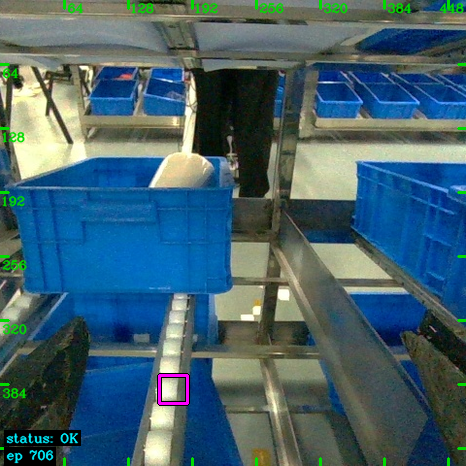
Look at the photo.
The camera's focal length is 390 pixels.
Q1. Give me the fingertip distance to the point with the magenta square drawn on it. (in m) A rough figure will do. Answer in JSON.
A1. {"answer_m": 0.33}

